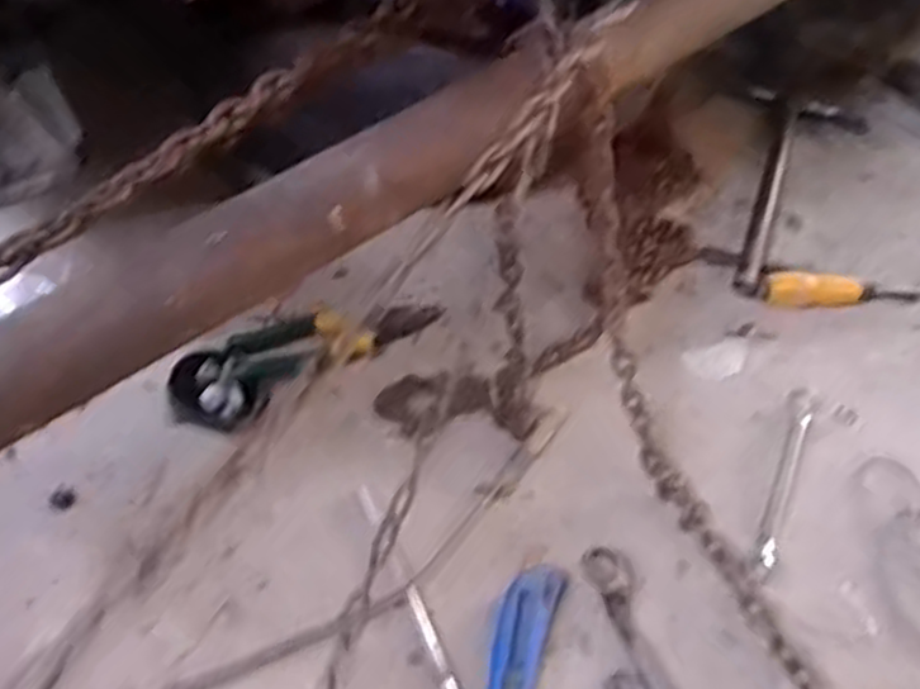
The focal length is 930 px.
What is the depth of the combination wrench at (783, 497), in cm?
77.7
